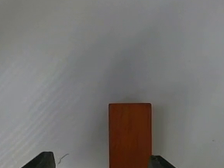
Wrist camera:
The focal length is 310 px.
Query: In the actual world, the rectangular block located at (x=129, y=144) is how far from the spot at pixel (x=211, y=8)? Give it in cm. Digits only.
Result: 12.5
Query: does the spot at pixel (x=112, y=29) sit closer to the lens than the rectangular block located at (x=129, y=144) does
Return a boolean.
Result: False
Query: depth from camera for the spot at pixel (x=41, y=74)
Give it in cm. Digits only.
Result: 24.1
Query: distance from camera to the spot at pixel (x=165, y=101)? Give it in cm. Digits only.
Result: 23.9
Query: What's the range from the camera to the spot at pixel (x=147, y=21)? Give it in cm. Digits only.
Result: 24.6
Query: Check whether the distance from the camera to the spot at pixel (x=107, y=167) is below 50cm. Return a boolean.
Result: True
